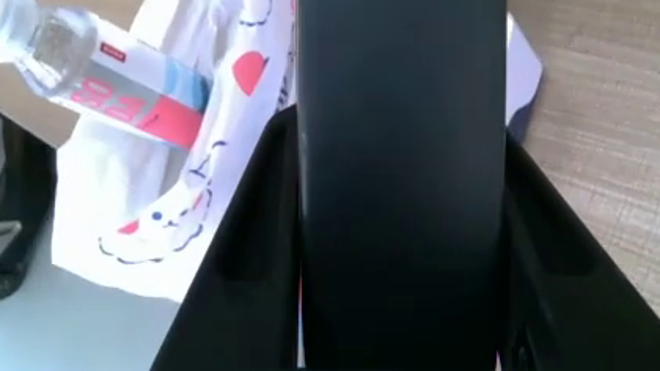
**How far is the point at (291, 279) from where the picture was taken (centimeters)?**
I'd say 8 centimeters.

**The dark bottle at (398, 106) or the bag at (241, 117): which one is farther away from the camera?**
The bag, by depth.

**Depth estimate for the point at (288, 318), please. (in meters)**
The camera is 0.08 meters from the point at (288, 318).

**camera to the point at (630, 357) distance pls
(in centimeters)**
7 centimeters, roughly.

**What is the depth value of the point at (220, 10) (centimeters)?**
It's about 43 centimeters away.

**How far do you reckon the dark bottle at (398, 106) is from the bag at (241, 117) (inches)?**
That's roughly 9 inches.

